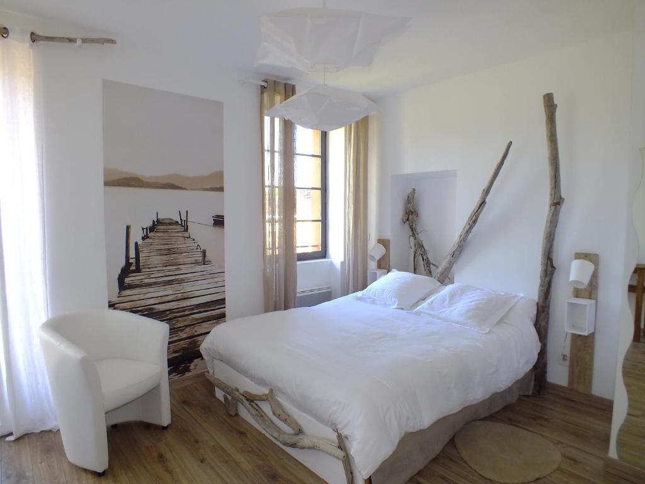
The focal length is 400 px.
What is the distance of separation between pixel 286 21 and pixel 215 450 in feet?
7.57

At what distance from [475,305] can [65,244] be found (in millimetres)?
2931

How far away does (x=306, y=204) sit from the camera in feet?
14.9

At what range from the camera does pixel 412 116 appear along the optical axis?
13.4 feet

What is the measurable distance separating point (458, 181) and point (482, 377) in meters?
1.94

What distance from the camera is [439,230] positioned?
4.20m

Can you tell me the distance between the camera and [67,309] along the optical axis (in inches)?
109

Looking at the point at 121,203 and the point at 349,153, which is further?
the point at 349,153

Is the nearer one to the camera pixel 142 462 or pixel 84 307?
pixel 142 462

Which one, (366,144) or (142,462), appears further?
(366,144)

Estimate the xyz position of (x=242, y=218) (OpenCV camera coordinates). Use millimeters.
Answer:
(-729, -214, 3641)

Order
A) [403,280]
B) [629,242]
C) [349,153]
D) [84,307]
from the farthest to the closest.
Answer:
[349,153], [403,280], [84,307], [629,242]

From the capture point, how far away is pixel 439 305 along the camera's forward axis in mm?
3201

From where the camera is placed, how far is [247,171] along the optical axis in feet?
12.0

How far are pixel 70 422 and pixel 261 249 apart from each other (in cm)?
202

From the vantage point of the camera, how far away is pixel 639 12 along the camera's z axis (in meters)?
2.09

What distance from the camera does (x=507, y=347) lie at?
8.75 feet

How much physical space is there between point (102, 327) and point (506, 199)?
3271mm

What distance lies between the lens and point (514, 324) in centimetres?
288

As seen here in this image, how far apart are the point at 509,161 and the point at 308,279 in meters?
2.27

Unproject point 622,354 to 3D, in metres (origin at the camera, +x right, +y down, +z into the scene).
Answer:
(1.66, 0.62, 2.22)

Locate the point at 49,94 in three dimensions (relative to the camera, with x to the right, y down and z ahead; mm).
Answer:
(-1800, -970, 2645)

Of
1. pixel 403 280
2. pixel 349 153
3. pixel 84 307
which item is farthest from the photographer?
pixel 349 153
